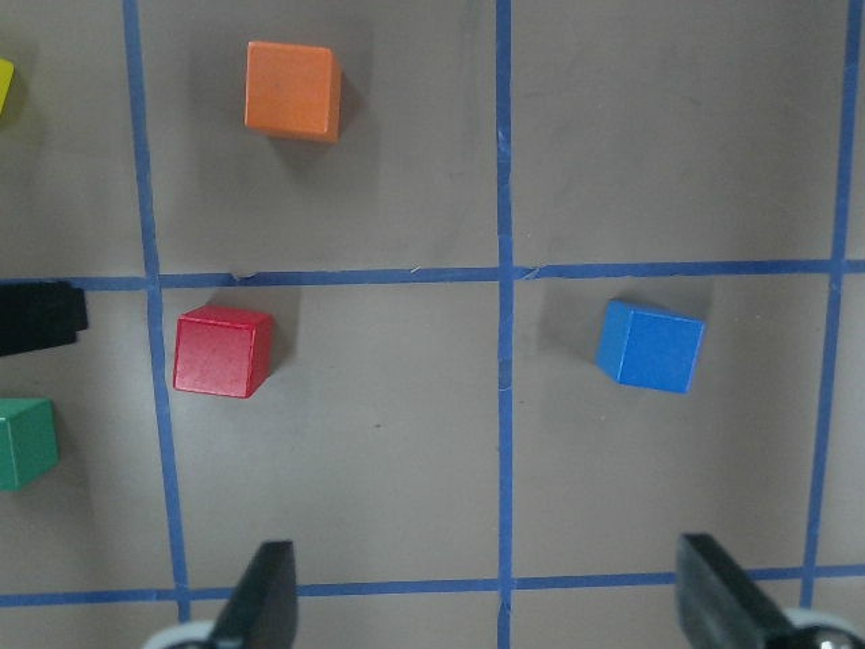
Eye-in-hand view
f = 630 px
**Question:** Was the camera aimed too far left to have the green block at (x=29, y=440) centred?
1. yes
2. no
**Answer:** 2

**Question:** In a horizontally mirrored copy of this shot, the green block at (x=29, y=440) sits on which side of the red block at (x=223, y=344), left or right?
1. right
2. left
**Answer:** 1

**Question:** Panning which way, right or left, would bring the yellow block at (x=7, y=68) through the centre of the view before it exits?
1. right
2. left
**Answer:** 2

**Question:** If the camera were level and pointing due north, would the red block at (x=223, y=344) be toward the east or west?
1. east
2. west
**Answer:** 2

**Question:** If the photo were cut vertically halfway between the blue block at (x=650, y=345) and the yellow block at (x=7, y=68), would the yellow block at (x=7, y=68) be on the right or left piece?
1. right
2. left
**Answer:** 2

